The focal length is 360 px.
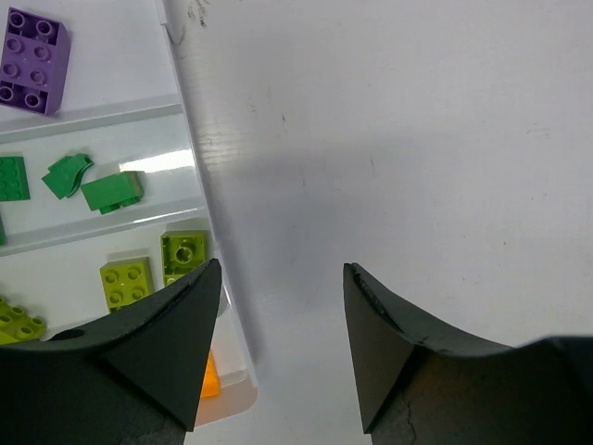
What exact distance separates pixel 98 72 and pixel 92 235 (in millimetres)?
123

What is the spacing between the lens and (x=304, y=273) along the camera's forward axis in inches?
12.75

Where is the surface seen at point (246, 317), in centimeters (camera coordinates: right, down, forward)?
(-4.2, 8.2, 32.0)

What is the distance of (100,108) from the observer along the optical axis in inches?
10.65

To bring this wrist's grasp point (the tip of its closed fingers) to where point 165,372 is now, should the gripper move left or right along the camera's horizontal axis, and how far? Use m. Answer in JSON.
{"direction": "left", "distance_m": 0.026}

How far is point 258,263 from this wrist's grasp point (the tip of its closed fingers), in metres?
0.168

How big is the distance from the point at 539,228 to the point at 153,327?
39.8 cm

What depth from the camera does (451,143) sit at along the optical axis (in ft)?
1.087

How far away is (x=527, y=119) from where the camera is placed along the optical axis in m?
0.342

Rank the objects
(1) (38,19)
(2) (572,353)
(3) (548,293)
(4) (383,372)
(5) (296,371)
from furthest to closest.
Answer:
(3) (548,293) > (5) (296,371) > (1) (38,19) > (4) (383,372) > (2) (572,353)

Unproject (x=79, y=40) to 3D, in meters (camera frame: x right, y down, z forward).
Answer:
(-0.157, -0.134, 0.261)

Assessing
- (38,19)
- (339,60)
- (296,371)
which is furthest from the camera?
(296,371)

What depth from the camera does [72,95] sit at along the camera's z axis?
265 mm

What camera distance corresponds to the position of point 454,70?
322 millimetres

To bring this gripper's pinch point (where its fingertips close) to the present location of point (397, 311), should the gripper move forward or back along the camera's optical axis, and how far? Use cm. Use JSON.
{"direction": "back", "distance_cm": 5.8}

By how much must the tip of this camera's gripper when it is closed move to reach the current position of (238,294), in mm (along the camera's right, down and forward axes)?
(-43, 43, 166)

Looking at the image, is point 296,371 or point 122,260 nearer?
point 122,260

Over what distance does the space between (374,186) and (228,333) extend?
18.2 centimetres

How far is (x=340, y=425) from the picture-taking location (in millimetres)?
354

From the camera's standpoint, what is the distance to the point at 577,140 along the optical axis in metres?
0.357

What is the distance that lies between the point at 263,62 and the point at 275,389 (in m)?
0.288

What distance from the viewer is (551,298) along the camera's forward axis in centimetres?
38.0

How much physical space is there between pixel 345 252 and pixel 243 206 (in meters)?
0.100

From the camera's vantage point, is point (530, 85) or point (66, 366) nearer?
point (66, 366)

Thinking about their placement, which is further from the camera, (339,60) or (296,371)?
(296,371)

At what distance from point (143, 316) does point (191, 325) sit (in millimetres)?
25

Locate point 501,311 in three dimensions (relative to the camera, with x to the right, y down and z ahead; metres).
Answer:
(0.212, 0.089, 0.370)
